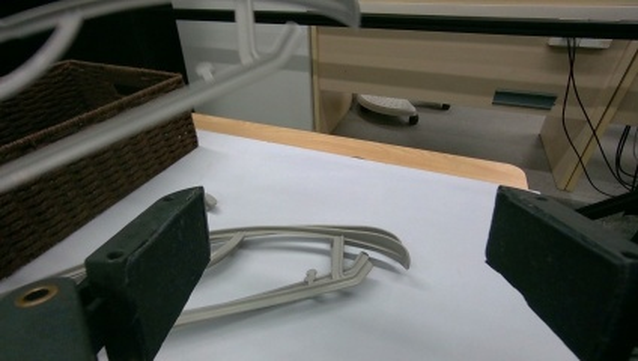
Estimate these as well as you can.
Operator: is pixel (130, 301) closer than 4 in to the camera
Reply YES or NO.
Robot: YES
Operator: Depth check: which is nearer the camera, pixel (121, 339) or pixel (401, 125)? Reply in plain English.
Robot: The closer one is pixel (121, 339).
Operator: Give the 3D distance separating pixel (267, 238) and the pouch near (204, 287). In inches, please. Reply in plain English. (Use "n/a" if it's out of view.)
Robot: n/a
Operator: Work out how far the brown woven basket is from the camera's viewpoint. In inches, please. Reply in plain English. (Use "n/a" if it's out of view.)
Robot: It's 15 in away.
